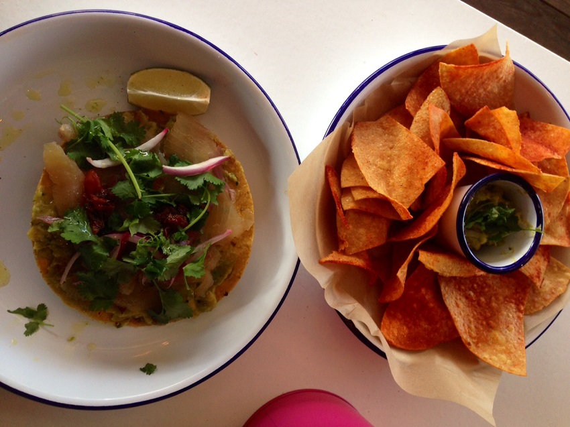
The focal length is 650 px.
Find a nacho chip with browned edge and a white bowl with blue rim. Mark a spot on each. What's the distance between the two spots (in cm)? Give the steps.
Nacho chip with browned edge: at (489, 317), depth ≈ 44.2 cm
White bowl with blue rim: at (510, 242), depth ≈ 43.4 cm
Offset in the image plane ≈ 5.2 cm
Depth offset = 44.2 − 43.4 = 0.8 cm
Distance = √(offset in the image plane² + depth offset²) = √(5.2² + 0.8²) = 5.3 cm
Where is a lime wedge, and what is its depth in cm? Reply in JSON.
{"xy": [168, 91], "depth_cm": 45.8}
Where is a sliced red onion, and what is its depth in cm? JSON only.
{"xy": [140, 148], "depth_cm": 46.0}
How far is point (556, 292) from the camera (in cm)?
44.8
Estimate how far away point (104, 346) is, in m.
0.46
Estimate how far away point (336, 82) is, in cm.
48.8
